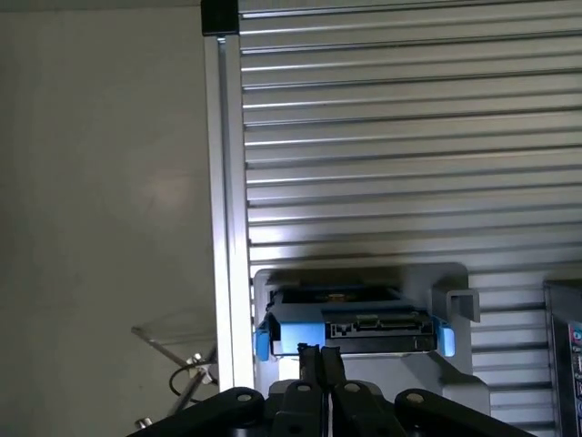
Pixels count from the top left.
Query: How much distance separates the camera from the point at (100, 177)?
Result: 121.9 centimetres.
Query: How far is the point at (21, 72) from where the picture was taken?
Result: 124.4 centimetres.
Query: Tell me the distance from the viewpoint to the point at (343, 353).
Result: 21.3 centimetres.
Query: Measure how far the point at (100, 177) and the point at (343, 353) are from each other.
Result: 123.8 centimetres.
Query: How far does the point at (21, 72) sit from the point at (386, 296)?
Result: 151.5 centimetres.
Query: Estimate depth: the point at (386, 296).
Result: 29.8 centimetres.
